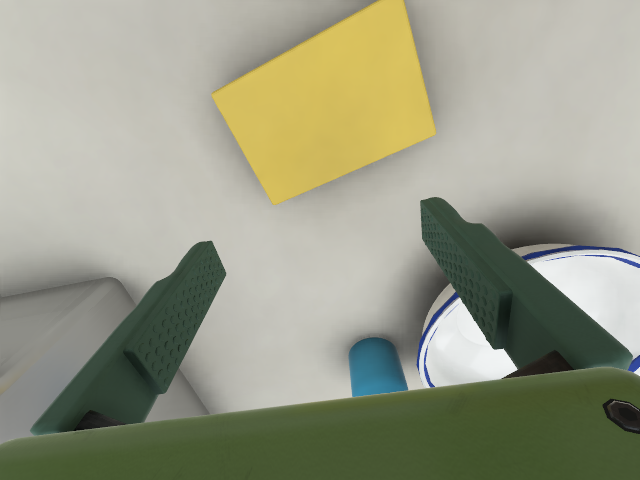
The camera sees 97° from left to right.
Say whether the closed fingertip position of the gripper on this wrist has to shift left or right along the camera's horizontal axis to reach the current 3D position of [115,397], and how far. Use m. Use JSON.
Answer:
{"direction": "left", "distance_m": 0.056}

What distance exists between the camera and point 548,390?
0.131 ft

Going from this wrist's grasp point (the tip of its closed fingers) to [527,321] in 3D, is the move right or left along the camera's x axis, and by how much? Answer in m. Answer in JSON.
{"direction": "right", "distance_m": 0.053}

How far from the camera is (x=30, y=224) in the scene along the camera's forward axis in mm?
254

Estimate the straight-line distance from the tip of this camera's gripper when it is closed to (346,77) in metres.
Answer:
0.10

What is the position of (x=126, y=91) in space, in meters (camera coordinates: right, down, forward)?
(-0.138, -0.106, 0.203)

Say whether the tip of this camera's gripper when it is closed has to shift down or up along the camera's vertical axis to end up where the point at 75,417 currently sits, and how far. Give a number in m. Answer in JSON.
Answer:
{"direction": "down", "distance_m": 0.043}

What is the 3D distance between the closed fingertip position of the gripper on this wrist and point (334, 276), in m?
0.14

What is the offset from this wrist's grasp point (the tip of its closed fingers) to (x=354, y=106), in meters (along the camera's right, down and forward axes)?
(0.023, -0.082, 0.029)

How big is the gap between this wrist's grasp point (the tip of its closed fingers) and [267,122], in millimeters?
87

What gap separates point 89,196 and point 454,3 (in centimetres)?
30.6

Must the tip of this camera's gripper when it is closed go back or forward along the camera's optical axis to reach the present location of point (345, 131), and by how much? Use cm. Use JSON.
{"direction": "forward", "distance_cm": 3.6}

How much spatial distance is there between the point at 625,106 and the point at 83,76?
0.39 meters

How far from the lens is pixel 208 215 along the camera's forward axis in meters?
0.25

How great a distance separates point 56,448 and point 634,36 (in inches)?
13.00

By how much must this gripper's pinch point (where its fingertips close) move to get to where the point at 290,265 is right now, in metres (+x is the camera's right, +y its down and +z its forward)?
(-0.026, 0.024, 0.126)

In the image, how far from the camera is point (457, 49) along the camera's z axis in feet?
0.62

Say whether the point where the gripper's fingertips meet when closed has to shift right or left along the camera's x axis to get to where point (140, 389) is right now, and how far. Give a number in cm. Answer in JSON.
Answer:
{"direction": "left", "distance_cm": 5.5}

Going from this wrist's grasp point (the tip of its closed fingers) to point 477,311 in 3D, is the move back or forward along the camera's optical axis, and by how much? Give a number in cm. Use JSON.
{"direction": "back", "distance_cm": 5.6}

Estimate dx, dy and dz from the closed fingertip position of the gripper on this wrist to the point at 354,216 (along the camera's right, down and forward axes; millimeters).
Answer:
(32, -20, 102)
